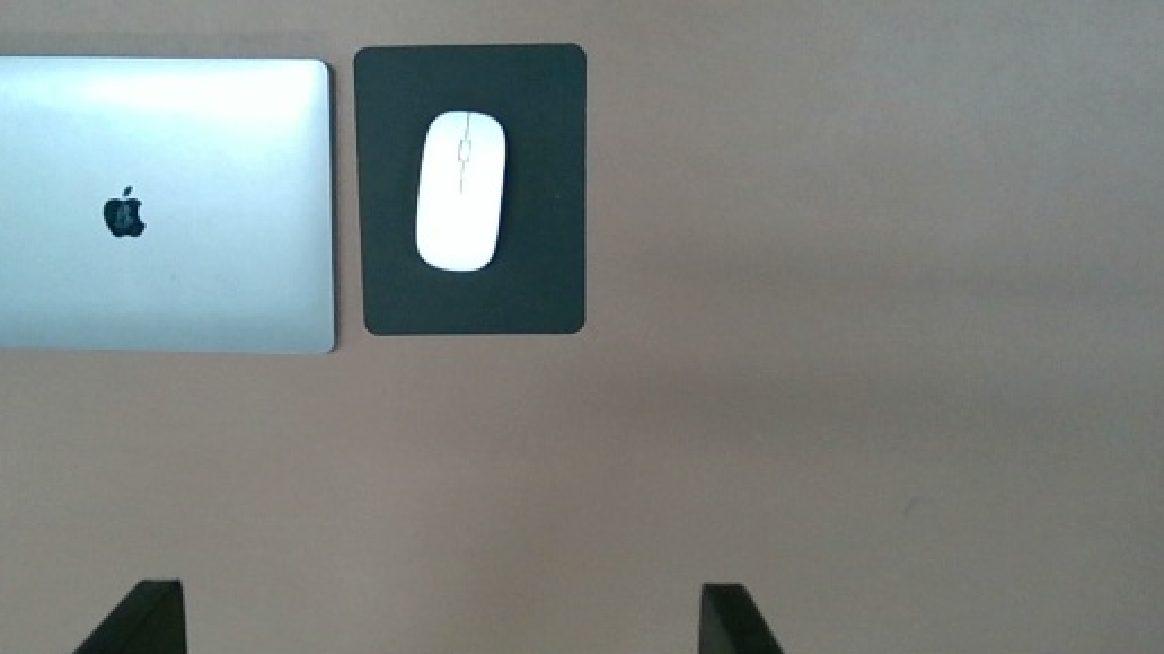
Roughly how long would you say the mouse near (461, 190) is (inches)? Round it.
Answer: Roughly 4 in
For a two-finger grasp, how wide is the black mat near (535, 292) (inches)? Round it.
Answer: Roughly 6 in
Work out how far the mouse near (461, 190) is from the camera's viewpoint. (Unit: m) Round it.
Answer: Roughly 0.62 m
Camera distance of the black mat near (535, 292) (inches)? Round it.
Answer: Roughly 25 in
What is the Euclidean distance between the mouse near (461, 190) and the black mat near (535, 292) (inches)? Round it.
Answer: Roughly 4 in
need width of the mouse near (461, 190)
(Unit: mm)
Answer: Roughly 60 mm
